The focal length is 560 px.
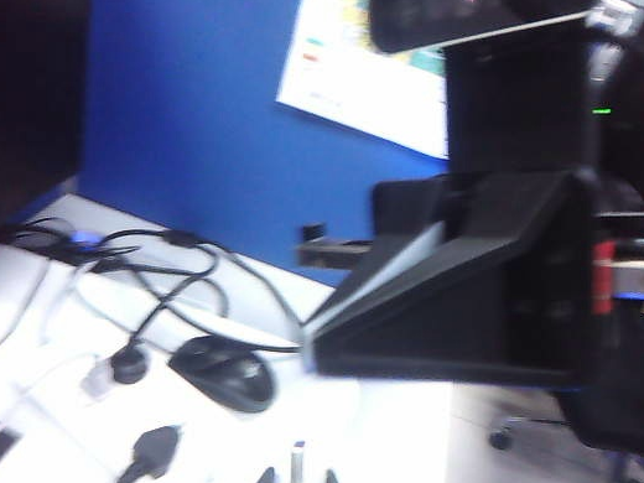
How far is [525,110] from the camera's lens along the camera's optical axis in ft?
0.57

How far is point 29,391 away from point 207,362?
0.15m

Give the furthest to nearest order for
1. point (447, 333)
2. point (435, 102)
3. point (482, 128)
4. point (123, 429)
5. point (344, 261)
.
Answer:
1. point (435, 102)
2. point (123, 429)
3. point (344, 261)
4. point (482, 128)
5. point (447, 333)

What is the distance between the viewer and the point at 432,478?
58.9cm

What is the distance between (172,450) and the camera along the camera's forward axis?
44.0 centimetres

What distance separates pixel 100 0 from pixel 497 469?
145.1 cm

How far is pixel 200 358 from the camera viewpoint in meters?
0.54

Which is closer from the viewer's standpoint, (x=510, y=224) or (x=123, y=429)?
(x=510, y=224)

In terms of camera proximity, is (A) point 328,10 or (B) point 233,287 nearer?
(A) point 328,10

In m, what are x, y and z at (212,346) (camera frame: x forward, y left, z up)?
(0.549, 0.106, -0.101)

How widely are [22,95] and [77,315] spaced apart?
24.2 cm

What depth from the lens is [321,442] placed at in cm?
52.6

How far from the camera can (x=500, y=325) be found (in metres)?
0.15

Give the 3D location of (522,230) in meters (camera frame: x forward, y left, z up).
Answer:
(0.140, -0.050, 0.003)

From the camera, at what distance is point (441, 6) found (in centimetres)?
16.2

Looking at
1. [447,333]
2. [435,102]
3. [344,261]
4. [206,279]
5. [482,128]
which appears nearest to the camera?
[447,333]

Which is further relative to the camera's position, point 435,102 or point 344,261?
point 435,102

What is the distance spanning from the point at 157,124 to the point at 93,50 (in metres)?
0.11

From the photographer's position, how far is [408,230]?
0.541 feet

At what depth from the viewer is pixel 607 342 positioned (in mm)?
150

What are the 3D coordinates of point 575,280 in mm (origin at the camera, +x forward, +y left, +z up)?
(147, -68, -10)

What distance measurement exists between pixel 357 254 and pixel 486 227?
7.6 cm

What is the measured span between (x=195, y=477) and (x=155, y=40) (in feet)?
1.64
